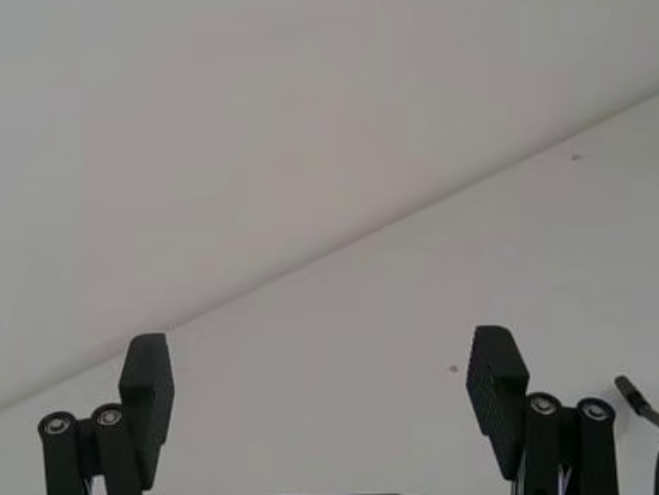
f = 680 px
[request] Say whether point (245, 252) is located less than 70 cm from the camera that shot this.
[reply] yes
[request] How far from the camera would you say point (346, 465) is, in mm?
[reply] 353 mm
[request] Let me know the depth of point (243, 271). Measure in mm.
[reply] 525 mm
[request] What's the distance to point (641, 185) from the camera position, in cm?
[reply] 54.4 cm
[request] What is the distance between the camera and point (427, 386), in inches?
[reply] 15.8 in
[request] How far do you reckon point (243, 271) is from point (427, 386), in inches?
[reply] 7.4 in
